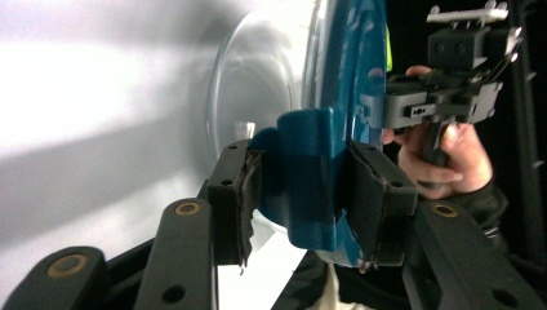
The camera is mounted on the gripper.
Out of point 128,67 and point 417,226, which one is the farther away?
point 128,67
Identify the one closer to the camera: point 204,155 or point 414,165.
point 204,155
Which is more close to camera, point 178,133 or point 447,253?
point 447,253
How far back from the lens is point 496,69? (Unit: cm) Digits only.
22.8
